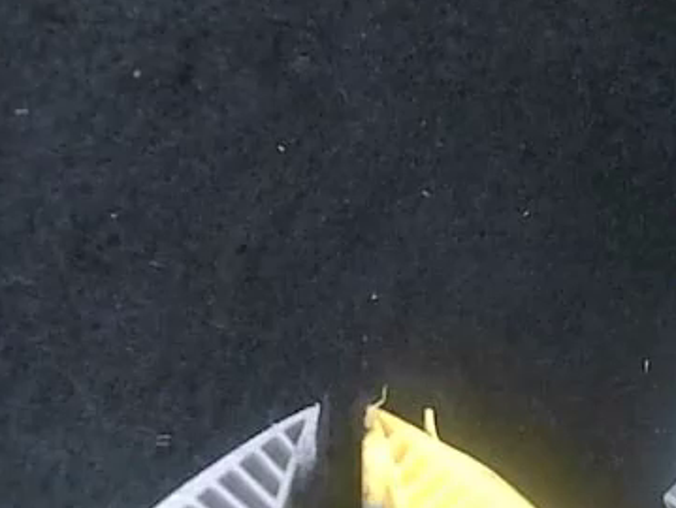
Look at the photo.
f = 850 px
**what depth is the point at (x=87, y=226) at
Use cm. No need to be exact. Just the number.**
13

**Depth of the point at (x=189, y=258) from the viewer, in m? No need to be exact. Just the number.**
0.13

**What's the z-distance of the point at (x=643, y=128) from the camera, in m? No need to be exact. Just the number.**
0.14

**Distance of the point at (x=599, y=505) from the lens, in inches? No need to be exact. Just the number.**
5

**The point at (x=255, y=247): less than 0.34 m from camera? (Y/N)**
Y

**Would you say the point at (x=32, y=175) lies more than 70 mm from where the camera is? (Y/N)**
Y

